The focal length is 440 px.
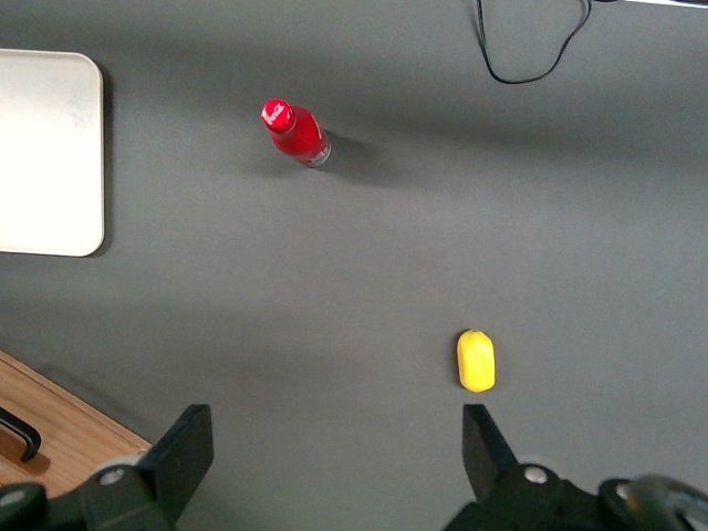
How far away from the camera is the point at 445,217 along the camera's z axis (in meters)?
0.571

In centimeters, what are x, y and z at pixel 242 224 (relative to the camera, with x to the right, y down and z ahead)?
(-15.5, -5.0, 57.7)

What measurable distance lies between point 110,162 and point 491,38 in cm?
50.6

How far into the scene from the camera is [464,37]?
1.769ft

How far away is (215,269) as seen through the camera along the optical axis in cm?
58.5

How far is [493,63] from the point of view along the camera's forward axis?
21.41 inches

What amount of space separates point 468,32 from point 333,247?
1.025ft

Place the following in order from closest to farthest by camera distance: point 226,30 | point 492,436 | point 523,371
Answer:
1. point 492,436
2. point 226,30
3. point 523,371

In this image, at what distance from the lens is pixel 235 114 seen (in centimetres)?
56.0

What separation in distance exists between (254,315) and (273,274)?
0.063 m

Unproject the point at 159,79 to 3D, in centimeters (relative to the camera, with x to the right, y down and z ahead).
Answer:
(-25.3, -23.1, 55.6)

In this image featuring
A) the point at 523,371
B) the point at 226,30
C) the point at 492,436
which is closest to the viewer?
the point at 492,436

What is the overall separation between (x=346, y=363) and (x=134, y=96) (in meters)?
0.441

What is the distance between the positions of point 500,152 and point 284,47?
0.983 ft

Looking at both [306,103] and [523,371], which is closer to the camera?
[306,103]

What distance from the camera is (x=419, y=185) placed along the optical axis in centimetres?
56.6

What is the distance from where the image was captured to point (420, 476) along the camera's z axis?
62.6 cm

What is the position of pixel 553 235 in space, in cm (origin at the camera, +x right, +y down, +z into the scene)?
(25.1, -3.5, 57.2)

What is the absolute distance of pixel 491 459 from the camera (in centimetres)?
11.2

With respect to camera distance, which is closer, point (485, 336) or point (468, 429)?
point (468, 429)

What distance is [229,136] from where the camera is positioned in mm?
563

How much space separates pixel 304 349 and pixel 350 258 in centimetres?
14.0

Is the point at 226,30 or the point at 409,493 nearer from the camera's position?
the point at 226,30
